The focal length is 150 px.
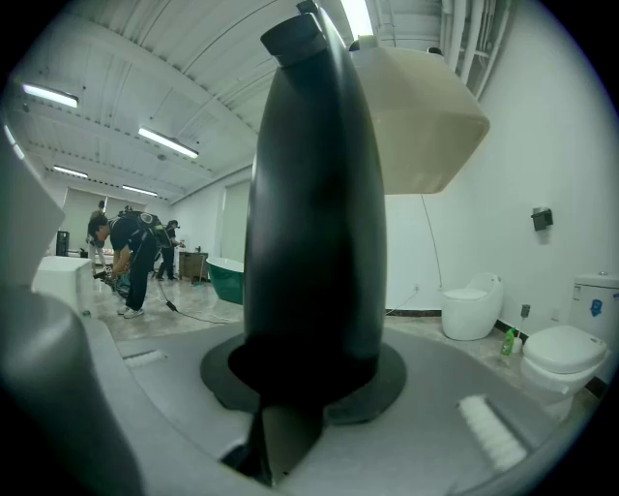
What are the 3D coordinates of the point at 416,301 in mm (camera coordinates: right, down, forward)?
(1366, 703, 1501)

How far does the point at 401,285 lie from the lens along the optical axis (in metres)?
1.605

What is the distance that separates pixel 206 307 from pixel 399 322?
8.046ft

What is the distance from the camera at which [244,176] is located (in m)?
2.954

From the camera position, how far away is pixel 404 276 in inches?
63.04

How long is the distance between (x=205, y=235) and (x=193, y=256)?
0.630m

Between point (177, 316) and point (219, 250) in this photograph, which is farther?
point (219, 250)

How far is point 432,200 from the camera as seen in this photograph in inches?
58.90

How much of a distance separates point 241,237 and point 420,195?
324.6 centimetres

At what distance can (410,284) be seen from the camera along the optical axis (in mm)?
1559

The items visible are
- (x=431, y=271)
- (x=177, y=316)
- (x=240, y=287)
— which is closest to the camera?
(x=177, y=316)

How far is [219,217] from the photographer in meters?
3.220

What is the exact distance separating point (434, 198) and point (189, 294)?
13.165ft

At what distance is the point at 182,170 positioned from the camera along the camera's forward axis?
284.3cm

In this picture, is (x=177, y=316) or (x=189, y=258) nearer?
(x=177, y=316)

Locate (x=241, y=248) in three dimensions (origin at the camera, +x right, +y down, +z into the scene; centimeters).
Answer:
(-139.0, 6.9, 295.8)

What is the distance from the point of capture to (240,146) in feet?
7.863
